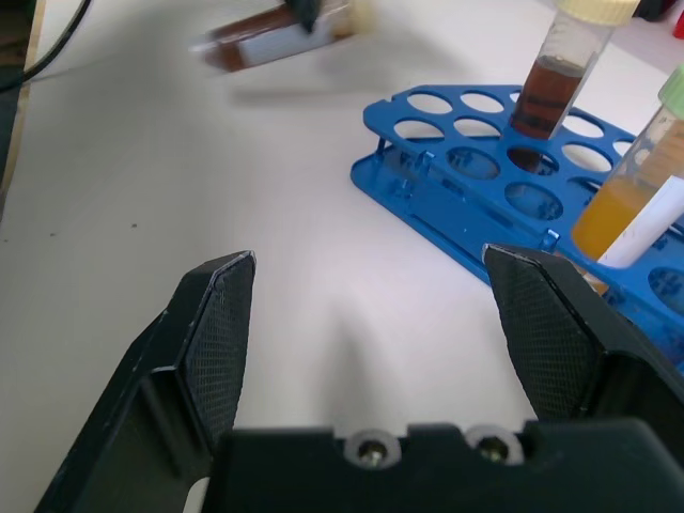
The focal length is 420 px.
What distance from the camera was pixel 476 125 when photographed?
25.9 cm

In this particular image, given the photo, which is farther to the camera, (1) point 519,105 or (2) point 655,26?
(2) point 655,26

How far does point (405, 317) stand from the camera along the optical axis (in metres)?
0.19

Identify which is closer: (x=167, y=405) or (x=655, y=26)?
(x=167, y=405)

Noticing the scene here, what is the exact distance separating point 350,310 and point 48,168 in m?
0.18

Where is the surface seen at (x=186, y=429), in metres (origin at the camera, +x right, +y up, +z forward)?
(-0.023, -0.027, 0.065)

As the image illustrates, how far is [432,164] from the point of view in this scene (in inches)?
8.01

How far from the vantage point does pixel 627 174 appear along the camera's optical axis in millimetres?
154

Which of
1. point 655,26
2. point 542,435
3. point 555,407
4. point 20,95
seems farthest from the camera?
point 655,26

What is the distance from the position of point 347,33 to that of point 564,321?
24.0cm

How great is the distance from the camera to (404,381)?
169 millimetres

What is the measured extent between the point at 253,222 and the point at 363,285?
6.6 centimetres

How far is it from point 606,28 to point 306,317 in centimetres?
18.6

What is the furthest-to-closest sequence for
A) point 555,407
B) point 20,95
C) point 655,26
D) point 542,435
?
point 655,26 → point 20,95 → point 555,407 → point 542,435

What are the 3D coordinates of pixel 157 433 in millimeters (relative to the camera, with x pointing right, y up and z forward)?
(-26, -26, 61)

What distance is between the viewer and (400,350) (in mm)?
179

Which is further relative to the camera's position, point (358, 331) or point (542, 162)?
point (542, 162)

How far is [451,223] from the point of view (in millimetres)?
213

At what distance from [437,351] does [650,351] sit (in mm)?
124

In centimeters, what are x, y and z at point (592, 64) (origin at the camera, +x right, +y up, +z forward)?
(12.5, 9.4, 20.4)

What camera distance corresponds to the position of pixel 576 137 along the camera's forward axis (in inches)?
9.45

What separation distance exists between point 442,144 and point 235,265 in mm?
158

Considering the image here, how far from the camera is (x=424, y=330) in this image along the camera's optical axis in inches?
7.36
